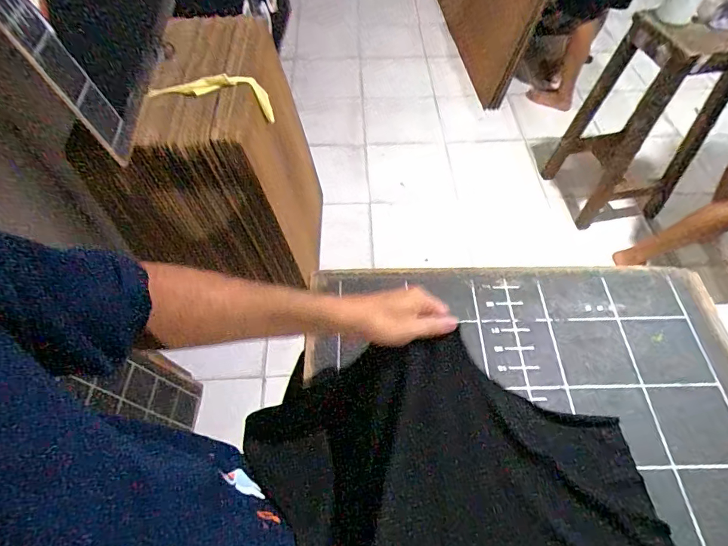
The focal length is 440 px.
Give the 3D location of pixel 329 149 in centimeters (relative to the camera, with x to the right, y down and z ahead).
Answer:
(-17.5, -62.8, 223.6)

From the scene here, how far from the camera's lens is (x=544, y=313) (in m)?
0.638

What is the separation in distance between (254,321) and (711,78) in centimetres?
165.9

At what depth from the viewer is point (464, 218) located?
225.5cm

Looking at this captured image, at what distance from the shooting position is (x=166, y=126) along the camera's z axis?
1.024m

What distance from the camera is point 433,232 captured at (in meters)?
2.080

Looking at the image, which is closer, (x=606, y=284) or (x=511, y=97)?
(x=606, y=284)

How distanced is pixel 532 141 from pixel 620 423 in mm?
1872

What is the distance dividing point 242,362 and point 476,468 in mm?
1149

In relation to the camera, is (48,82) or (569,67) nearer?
(48,82)

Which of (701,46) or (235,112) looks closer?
(235,112)

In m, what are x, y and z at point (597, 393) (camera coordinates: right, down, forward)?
(0.302, 0.156, 0.569)

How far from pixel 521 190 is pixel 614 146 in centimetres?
47.9

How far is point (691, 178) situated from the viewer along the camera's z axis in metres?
1.720

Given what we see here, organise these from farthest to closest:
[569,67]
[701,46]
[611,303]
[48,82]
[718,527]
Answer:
[569,67] → [701,46] → [48,82] → [611,303] → [718,527]

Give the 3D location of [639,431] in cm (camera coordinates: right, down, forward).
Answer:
(33.9, 19.5, 54.0)

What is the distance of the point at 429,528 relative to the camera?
489 mm

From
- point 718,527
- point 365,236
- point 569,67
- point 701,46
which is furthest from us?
point 569,67

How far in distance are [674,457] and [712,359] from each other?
157mm

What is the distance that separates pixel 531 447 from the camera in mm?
516

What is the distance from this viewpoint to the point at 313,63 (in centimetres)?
251.3

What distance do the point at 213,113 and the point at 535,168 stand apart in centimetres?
155.6

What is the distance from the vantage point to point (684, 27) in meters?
1.383
